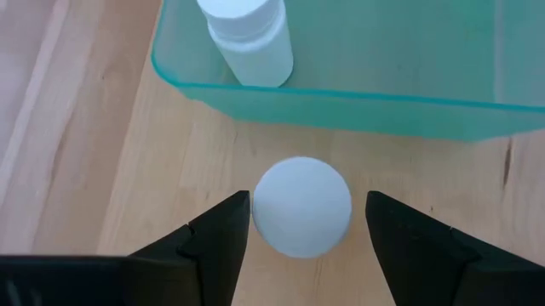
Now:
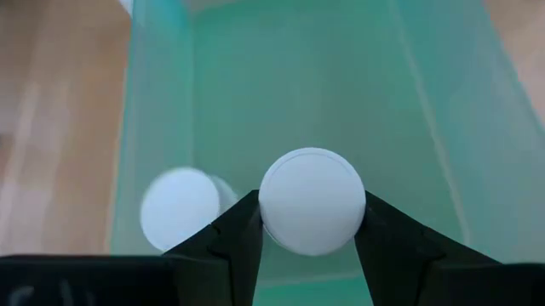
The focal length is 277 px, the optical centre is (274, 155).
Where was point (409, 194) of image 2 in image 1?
[450, 77]
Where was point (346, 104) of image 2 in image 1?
out of view
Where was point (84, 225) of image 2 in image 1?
[131, 47]
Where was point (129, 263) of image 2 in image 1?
on the gripper
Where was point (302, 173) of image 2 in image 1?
moved
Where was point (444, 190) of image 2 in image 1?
[488, 81]
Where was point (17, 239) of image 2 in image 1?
[70, 48]
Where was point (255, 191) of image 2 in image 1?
on the gripper
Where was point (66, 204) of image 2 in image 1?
[117, 26]
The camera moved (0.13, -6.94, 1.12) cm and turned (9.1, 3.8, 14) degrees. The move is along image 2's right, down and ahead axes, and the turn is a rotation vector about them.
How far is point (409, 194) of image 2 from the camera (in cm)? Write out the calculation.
Same point in image 1: (450, 77)
Lens distortion: small
Corrected for the turn = (450, 77) rotated by (-9.1, -3.8, -14) degrees = (402, 90)
Shift in y = 90 − 194 = -104 px
Pixels from centre = 90 − 155 = -65 px
Depth = (focal length × move down − pixels from centre × move ahead) / shift = (277 × (-6.94) − (-65) × 1.12) / (-104) = (-1922.38 − (-72.8)) / (-104) = -1849.58 / (-104) = 17.8 cm
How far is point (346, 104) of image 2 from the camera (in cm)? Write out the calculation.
Same point in image 1: out of view, so can't triangulate
Depth by eye ≈ 20.0 cm
